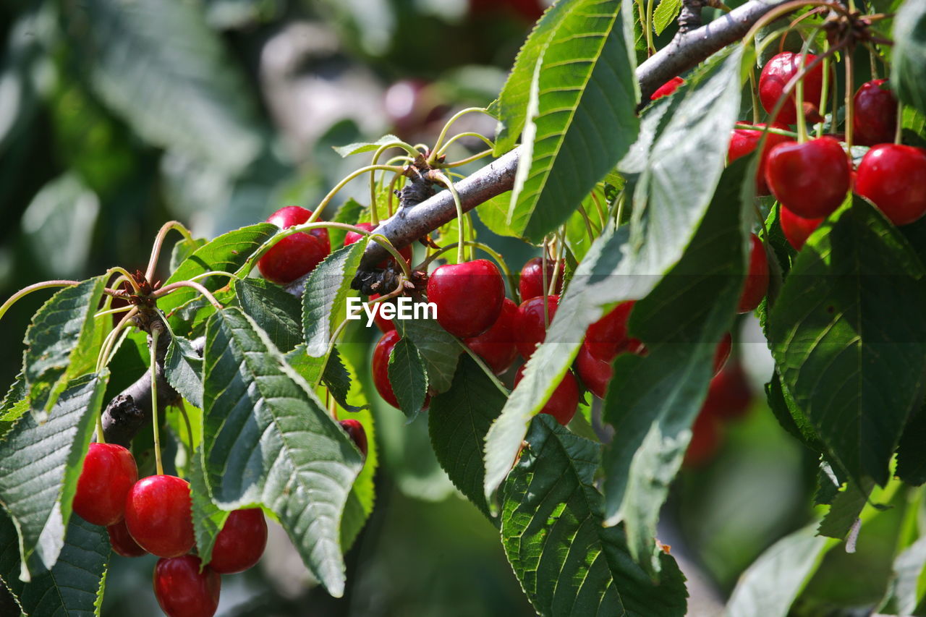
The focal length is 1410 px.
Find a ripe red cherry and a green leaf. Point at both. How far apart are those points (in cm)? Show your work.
Ripe red cherry: at (809, 176), depth ≈ 35.6 cm
Green leaf: at (275, 444), depth ≈ 38.2 cm
Gap across the image ≈ 15.5 cm
Depth gap = 38.2 − 35.6 = 2.6 cm
Total distance = √(gap across the image² + depth gap²) = √(15.5² + 2.6²) = 15.7 cm
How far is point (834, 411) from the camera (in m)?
0.358
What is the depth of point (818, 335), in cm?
36.5
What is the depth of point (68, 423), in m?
0.401
